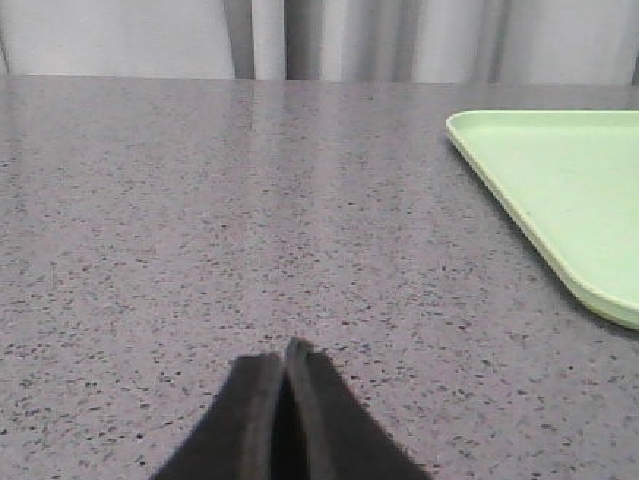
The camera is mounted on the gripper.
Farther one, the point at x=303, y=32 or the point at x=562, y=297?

the point at x=303, y=32

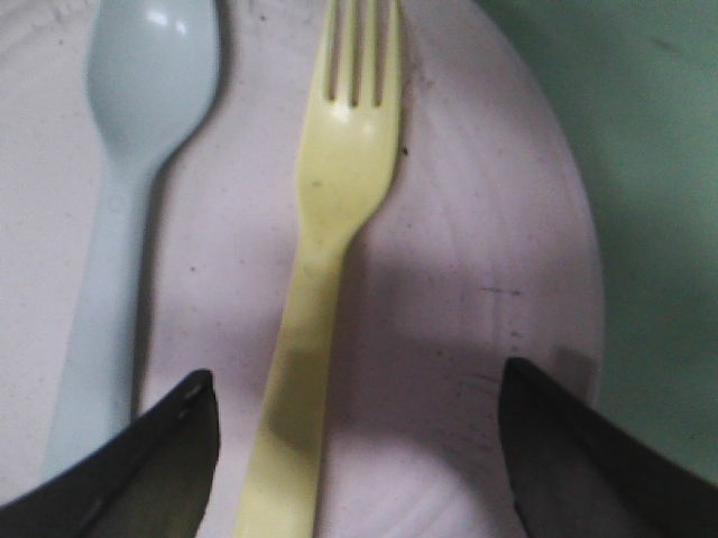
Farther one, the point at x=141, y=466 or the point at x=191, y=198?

the point at x=191, y=198

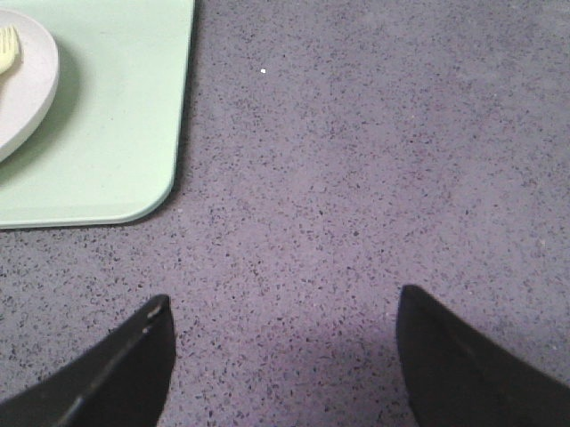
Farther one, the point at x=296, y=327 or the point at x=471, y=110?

the point at x=471, y=110

